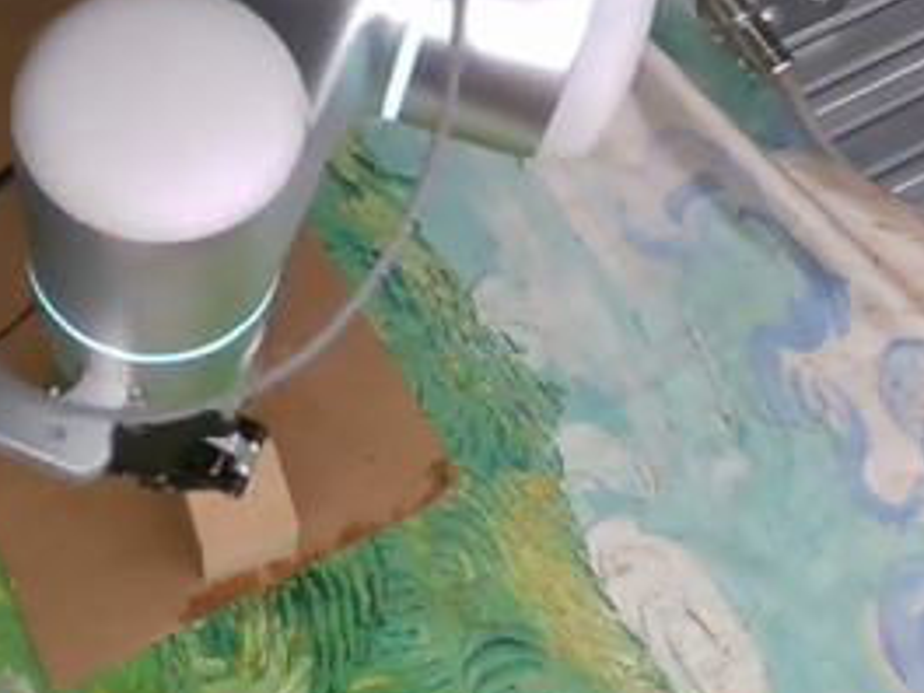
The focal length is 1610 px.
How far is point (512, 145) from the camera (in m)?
0.61
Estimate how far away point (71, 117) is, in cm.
47.6
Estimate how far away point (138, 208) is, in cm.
48.3
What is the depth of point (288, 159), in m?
0.50
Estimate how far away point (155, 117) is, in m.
0.47
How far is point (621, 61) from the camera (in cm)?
57.8
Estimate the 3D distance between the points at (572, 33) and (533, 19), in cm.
1.5
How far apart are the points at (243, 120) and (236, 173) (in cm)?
1.6
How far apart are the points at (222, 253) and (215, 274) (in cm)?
1.6
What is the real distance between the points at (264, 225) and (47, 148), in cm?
8.2
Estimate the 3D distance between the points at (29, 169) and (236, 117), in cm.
7.1
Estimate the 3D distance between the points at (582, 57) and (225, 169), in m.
0.16
